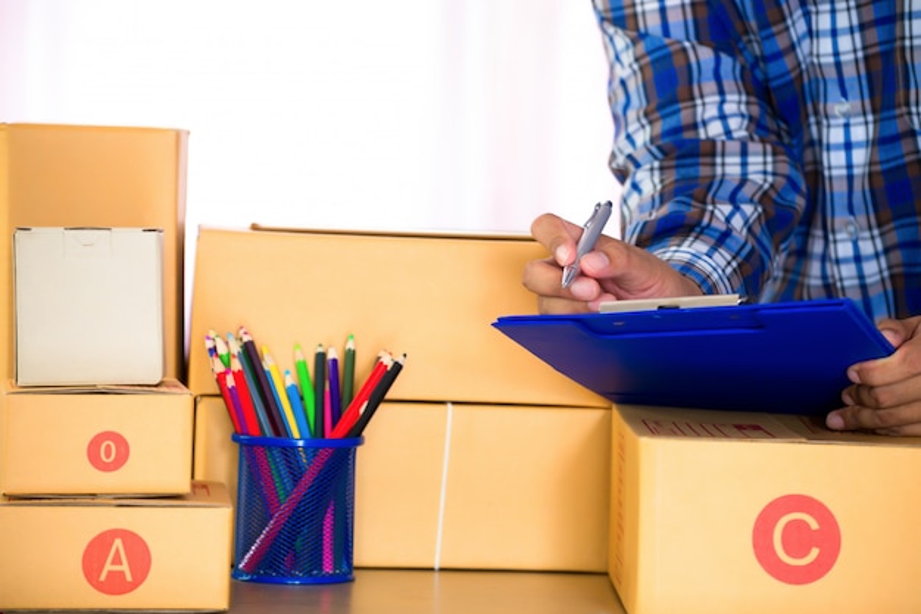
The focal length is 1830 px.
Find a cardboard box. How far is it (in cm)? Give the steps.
Pixel: (380, 308)
Edges: (194, 276), (606, 402)
Size in pixels = sqrt((606 - 194)^2 + (402 - 276)^2) = 431 px
Real size ≈ 33.4 cm
Distance from the camera = focal length * real size / size in pixels = 1830 * 33.4 / 431 = 141.8 cm
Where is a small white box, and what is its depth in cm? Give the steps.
Pixel: (89, 307)
Edges: (84, 228), (93, 383)
Size in pixels = sqrt((93 - 84)^2 + (383 - 228)^2) = 155 px
Real size ≈ 10.8 cm
Distance from the camera = focal length * real size / size in pixels = 1830 * 10.8 / 155 = 127.5 cm
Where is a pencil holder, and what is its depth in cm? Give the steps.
Pixel: (294, 510)
Edges: (290, 583), (300, 439)
Size in pixels = sqrt((300 - 290)^2 + (583 - 439)^2) = 144 px
Real size ≈ 10.6 cm
Distance from the camera = focal length * real size / size in pixels = 1830 * 10.6 / 144 = 134.7 cm
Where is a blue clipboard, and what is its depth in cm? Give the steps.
Pixel: (708, 352)
Edges: (493, 323), (890, 352)
Size in pixels = sqrt((890 - 493)^2 + (352 - 323)^2) = 398 px
Real size ≈ 27.2 cm
Distance from the camera = focal length * real size / size in pixels = 1830 * 27.2 / 398 = 125.1 cm
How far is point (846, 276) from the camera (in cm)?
177.3
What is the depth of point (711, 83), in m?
1.749
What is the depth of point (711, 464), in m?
1.222
